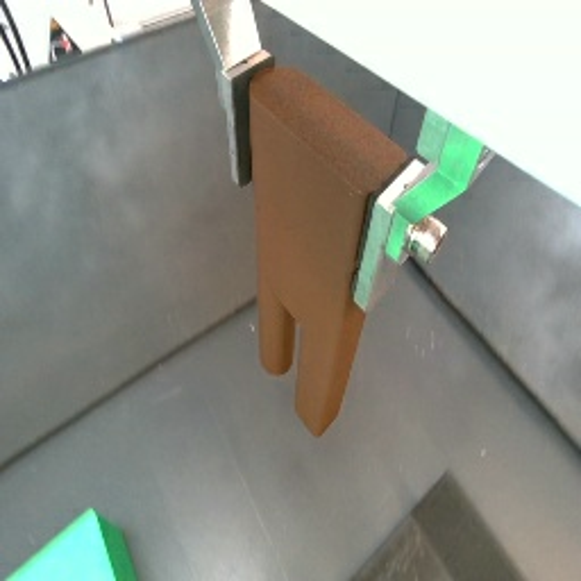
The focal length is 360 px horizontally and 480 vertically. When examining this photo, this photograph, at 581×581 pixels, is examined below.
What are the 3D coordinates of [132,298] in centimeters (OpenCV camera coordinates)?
(-13.9, 0.4, 32.7)

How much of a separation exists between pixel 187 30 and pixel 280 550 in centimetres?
34.7

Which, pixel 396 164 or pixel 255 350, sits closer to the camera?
pixel 396 164

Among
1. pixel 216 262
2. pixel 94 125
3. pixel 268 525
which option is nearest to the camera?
pixel 268 525

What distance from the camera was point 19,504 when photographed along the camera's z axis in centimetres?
28.8

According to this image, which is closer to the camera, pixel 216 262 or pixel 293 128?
pixel 293 128

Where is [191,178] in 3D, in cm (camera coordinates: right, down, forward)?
(-8.8, -8.2, 33.9)

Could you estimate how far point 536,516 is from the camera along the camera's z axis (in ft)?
0.932

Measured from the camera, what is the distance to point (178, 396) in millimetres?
333

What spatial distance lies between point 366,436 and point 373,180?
0.241 m

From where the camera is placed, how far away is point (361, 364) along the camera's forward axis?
1.141 feet

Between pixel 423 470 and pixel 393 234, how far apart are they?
0.811 feet

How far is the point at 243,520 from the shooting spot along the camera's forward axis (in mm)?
283

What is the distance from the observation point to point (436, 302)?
382mm

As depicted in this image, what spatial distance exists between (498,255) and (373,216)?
0.301 meters

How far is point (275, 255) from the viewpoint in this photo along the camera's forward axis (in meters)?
0.170

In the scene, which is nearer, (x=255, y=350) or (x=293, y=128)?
(x=293, y=128)

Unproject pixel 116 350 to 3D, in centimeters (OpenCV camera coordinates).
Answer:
(-15.3, 4.0, 32.5)

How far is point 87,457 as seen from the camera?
1.005 ft

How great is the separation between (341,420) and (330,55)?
0.947ft

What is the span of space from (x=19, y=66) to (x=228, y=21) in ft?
1.254

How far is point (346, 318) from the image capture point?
149mm

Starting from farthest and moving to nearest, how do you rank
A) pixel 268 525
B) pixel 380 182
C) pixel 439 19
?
1. pixel 268 525
2. pixel 380 182
3. pixel 439 19
